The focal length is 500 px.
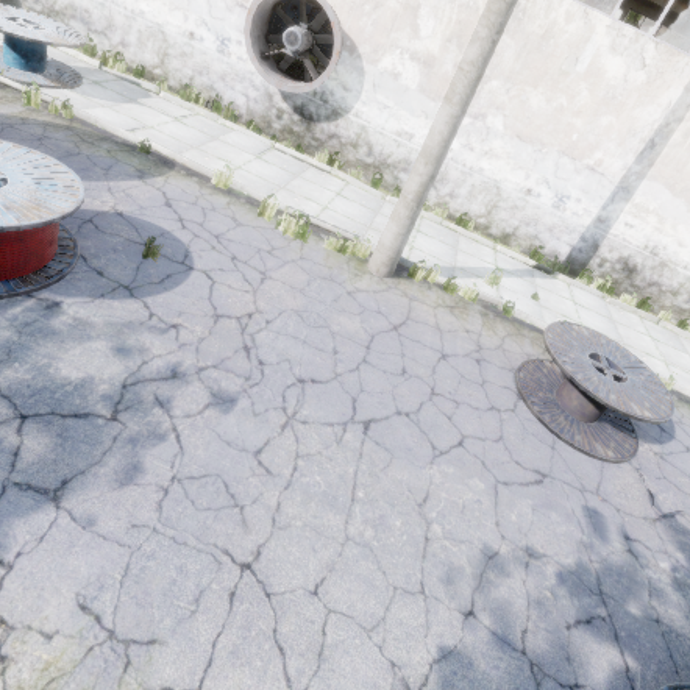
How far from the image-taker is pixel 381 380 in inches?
262

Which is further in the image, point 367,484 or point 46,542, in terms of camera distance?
point 367,484

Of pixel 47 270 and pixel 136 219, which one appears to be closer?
pixel 47 270

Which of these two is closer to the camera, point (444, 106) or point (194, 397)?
point (194, 397)

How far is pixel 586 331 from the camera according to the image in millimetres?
7936

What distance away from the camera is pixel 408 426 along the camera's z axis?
6.17m

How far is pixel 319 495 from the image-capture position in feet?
16.5

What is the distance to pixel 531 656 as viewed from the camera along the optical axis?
178 inches

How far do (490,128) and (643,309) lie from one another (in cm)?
602

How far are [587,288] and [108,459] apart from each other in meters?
11.1

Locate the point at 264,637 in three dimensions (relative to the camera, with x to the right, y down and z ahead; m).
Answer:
(-0.57, 2.12, 3.98)

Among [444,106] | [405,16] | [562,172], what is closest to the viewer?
[444,106]

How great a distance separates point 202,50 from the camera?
11781 millimetres

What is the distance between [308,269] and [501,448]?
406cm

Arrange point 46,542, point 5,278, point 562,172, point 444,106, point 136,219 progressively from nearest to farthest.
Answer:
point 46,542
point 5,278
point 444,106
point 136,219
point 562,172

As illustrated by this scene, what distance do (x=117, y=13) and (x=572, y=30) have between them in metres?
10.6

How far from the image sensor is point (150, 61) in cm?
1224

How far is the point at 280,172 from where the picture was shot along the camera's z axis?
35.9ft

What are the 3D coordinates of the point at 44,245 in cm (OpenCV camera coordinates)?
(-338, -116, 585)

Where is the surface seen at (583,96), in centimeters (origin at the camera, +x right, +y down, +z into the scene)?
(532, -557, 1024)

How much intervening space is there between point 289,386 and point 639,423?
5.93 m

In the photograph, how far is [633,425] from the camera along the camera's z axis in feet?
25.8

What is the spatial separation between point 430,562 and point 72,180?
5868mm
